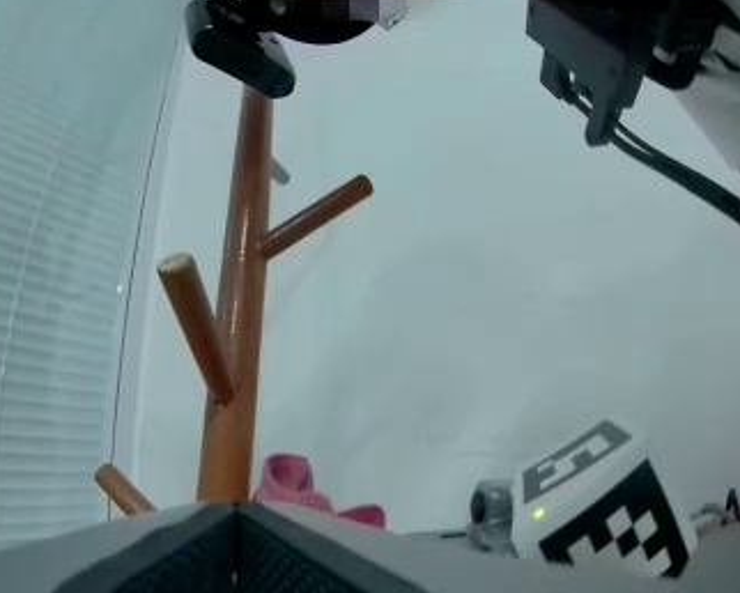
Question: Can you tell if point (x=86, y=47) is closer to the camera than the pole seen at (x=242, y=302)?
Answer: No

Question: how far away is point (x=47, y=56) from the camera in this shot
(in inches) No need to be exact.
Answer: 14 in

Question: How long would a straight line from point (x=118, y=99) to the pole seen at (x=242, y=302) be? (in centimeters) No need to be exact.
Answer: 62 cm

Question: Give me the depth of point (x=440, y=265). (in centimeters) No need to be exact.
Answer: 38 cm

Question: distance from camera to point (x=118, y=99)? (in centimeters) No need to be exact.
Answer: 47 cm

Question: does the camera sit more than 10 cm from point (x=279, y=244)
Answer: Yes

